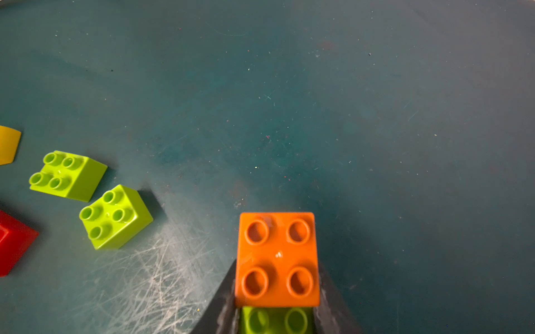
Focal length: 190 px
(1) Need to align with the lime green brick at (x=69, y=176): what's my horizontal and vertical correction? Report lengths in centimetres.
Solution: 16 centimeters left and 1 centimeter up to line up with the lime green brick at (x=69, y=176).
(2) Determine how far the end effector tips are from the orange-brown studded square brick at (x=277, y=277). Report lengths in centimetres.
Solution: Around 3 centimeters to the orange-brown studded square brick at (x=277, y=277).
(3) What's the along-axis gap between the gripper tips and the lime green brick at (x=69, y=176)? Report lengths in centimetres.
Solution: The lime green brick at (x=69, y=176): 7 centimeters.
